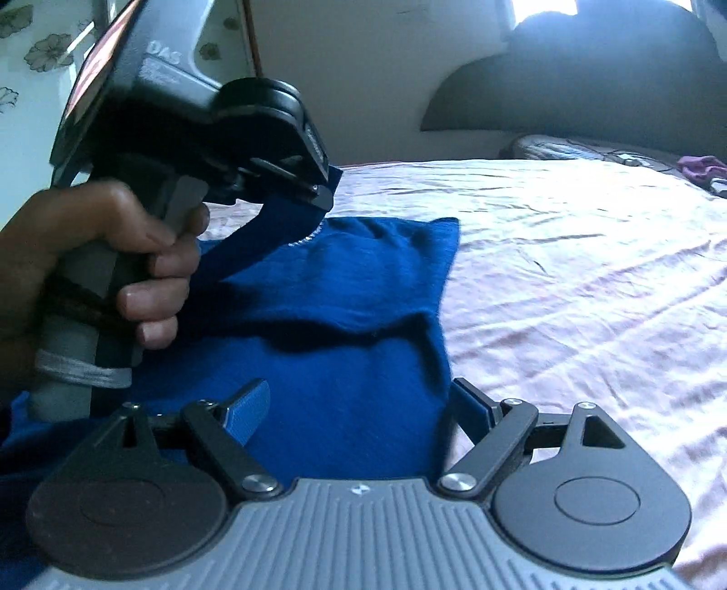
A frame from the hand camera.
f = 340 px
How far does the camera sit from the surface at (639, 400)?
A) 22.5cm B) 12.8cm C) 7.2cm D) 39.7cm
B) 12.8cm

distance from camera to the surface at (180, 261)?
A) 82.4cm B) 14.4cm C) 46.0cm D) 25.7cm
B) 14.4cm

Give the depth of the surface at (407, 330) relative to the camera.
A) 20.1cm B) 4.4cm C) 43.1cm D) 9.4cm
A) 20.1cm

